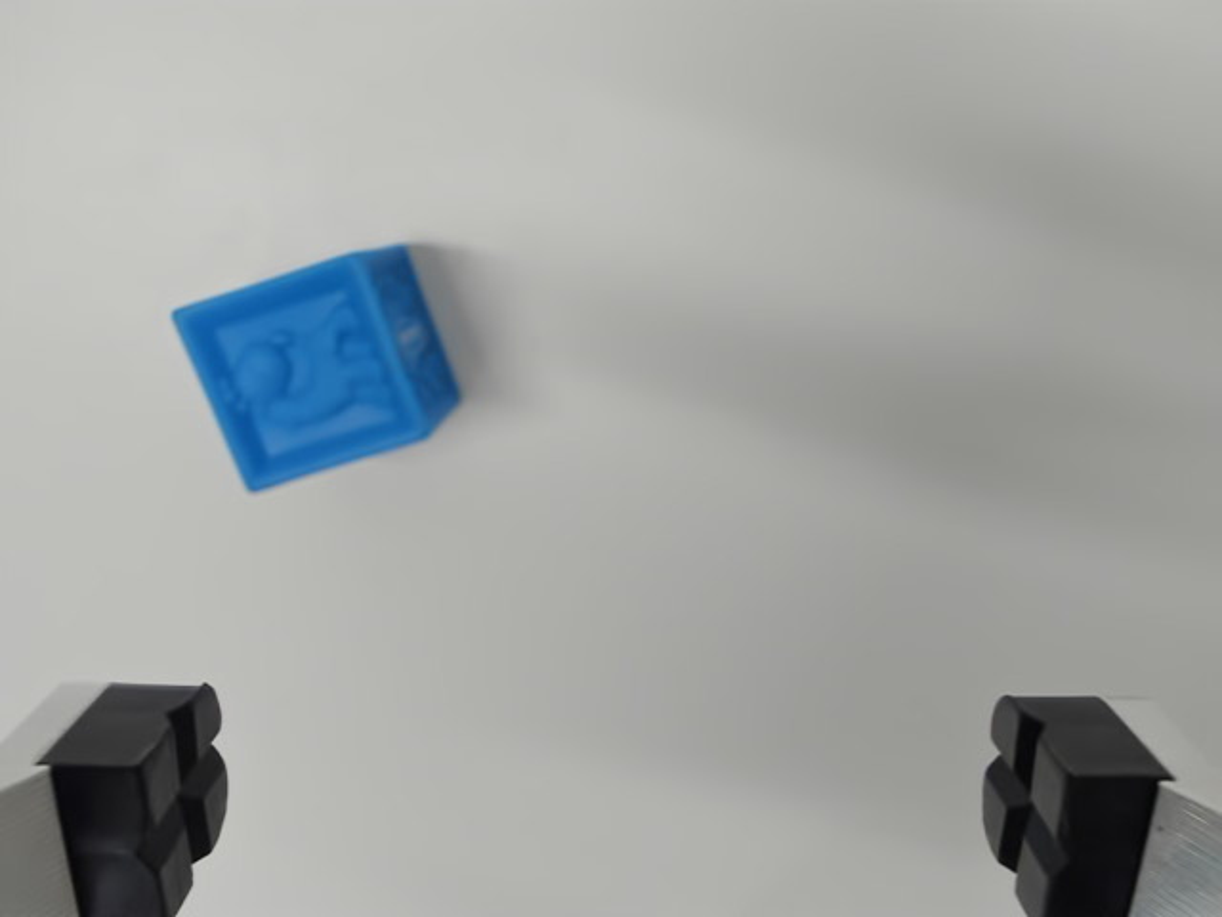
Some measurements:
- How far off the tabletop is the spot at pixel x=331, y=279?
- 5.0 centimetres.
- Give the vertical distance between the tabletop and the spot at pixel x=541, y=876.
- 0.0 centimetres.
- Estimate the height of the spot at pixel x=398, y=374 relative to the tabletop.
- 4.9 centimetres.
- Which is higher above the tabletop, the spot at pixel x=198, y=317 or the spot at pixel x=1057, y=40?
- The spot at pixel x=198, y=317.
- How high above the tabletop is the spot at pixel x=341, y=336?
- 4.9 centimetres.
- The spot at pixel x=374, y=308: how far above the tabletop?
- 5.1 centimetres.
